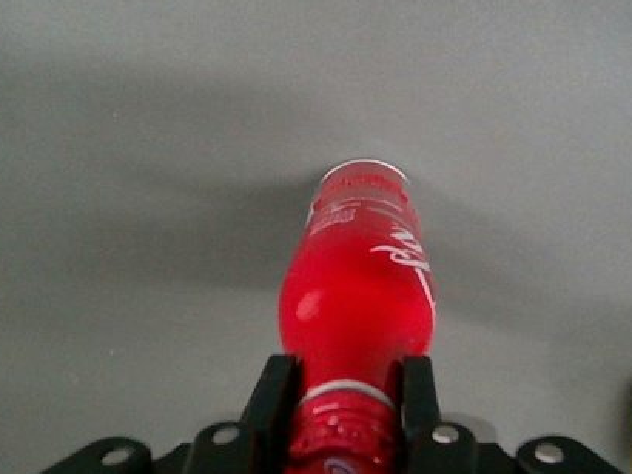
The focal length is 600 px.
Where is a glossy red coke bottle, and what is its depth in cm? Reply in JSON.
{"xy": [356, 285], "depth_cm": 16.6}
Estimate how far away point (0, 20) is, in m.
0.264
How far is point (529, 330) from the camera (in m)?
0.314
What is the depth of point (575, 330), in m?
0.315
